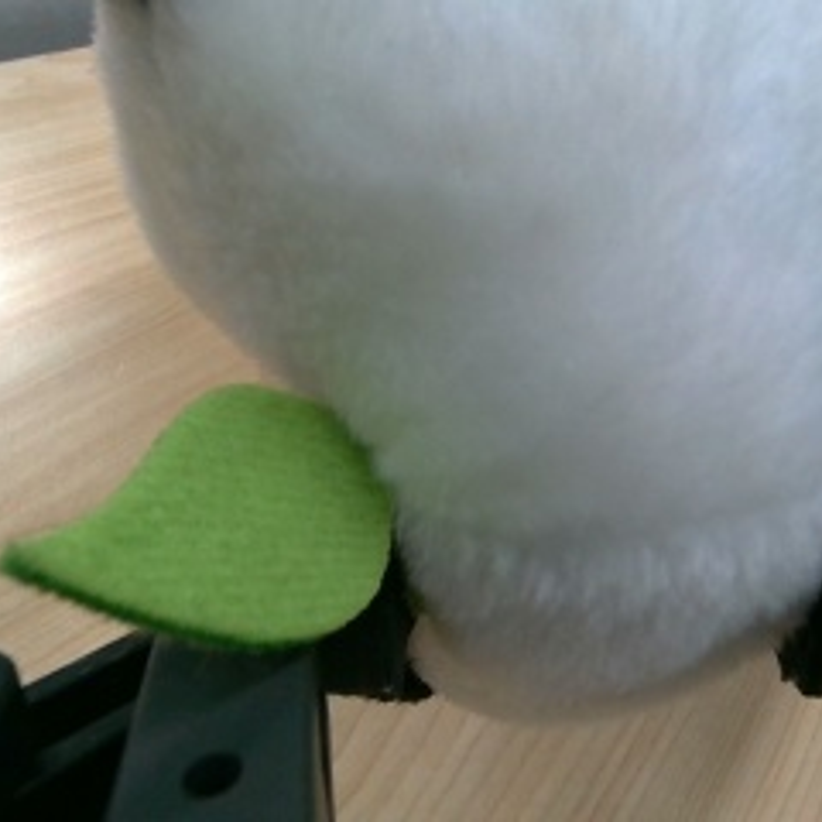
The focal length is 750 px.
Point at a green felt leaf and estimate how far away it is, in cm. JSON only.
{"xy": [234, 546], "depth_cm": 5.9}
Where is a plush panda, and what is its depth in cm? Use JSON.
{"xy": [580, 231], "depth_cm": 5.5}
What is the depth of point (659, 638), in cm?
7.2
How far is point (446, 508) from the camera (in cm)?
6.8
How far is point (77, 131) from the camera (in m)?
0.339
